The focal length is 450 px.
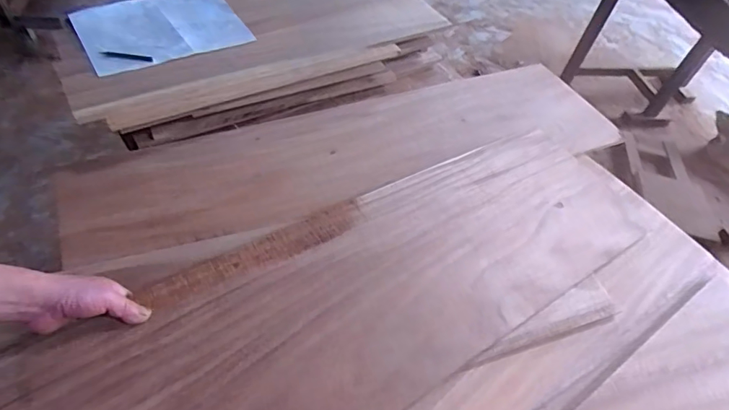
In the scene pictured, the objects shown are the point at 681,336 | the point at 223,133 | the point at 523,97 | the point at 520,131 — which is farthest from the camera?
the point at 523,97

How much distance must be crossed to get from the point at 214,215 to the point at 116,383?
0.287 metres

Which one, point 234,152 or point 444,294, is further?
point 234,152

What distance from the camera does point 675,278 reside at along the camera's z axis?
76.9 cm

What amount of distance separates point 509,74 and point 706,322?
0.654 meters

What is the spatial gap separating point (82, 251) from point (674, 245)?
0.989 meters

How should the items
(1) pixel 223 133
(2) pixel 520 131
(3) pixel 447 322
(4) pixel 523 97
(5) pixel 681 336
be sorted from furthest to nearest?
1. (4) pixel 523 97
2. (2) pixel 520 131
3. (1) pixel 223 133
4. (5) pixel 681 336
5. (3) pixel 447 322

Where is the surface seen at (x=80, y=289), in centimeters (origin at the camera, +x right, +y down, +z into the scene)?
(-32.1, 9.5, 50.9)

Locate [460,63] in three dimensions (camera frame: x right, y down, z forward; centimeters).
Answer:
(52.1, -76.3, 243.6)

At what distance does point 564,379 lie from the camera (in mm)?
636

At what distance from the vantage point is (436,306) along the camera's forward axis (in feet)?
2.058

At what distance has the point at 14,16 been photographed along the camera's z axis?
5.477 feet

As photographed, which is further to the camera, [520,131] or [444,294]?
[520,131]

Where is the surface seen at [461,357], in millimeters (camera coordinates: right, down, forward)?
(127, 199, 588)

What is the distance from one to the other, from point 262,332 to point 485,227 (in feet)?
1.248

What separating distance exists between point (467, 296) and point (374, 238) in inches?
6.27

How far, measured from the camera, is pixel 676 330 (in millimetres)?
699

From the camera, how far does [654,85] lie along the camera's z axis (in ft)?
7.575

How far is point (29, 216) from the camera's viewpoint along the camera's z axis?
4.626 ft

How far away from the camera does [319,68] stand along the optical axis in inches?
34.55

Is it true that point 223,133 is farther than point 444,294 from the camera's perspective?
Yes

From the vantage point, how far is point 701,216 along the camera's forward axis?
1903mm

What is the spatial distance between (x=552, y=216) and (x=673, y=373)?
0.933 feet
